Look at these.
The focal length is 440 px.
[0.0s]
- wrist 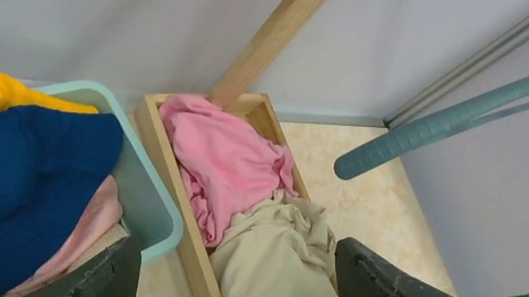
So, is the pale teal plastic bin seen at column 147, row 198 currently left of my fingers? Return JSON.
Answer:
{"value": true}
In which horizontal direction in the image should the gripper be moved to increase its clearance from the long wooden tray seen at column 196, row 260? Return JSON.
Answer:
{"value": "right"}
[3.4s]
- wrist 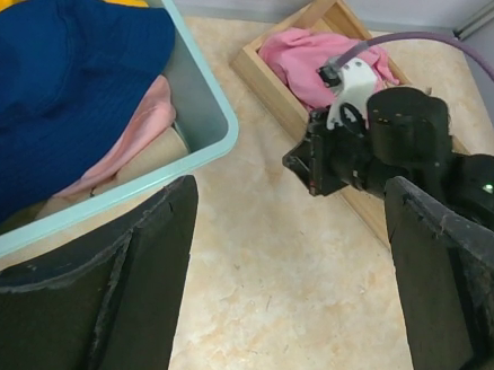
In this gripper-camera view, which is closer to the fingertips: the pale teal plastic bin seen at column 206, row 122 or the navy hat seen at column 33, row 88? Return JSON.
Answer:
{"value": "navy hat"}
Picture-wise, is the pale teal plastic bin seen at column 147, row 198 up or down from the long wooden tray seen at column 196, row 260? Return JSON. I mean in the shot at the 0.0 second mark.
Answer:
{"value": "up"}
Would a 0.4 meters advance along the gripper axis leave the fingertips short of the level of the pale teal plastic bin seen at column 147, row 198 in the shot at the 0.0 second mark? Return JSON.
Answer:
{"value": false}
